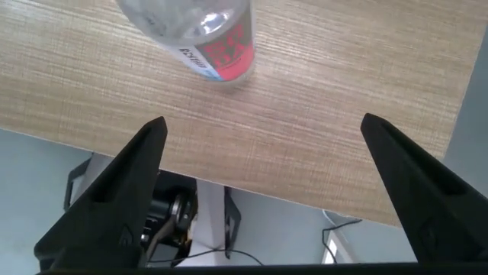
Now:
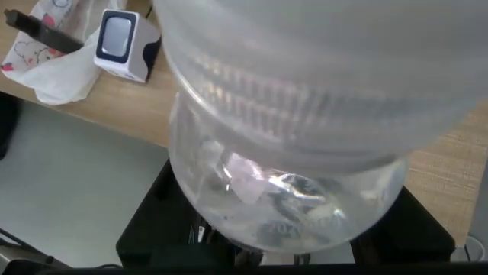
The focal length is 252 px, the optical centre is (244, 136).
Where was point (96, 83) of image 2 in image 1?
out of view
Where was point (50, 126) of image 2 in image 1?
out of view
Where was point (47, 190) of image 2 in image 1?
out of view
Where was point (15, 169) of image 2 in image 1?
out of view
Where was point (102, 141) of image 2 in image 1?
out of view
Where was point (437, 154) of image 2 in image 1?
[403, 119]
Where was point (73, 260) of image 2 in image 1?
out of view
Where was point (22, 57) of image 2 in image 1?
out of view
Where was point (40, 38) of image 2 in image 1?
out of view
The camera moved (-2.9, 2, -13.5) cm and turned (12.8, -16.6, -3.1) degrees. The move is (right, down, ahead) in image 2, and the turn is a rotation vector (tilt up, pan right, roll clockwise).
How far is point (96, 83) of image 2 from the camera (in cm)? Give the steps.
In image 1: out of view, so can't triangulate
Depth by eye ≈ 53.5 cm
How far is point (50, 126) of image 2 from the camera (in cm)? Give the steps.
In image 1: out of view, so can't triangulate
Depth by eye ≈ 162.4 cm
